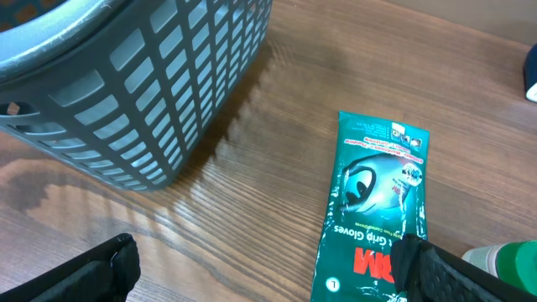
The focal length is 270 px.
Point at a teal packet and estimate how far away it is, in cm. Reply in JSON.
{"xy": [375, 209], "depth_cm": 35.4}
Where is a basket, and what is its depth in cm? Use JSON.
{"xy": [120, 75], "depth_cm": 16.4}
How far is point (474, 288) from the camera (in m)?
0.062
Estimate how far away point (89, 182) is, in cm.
36.3
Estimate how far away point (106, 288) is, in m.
0.080
